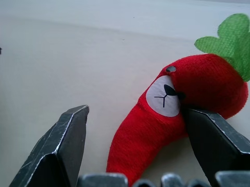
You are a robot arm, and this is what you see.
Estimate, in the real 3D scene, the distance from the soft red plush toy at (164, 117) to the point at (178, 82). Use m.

About 0.022 m.

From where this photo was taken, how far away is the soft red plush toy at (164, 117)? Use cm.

About 9.3 cm.

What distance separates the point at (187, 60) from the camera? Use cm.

About 8.9 cm.

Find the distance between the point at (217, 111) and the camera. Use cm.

About 8.7 cm.

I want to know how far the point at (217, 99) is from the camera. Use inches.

About 3.5 in.

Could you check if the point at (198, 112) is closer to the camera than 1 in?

No.

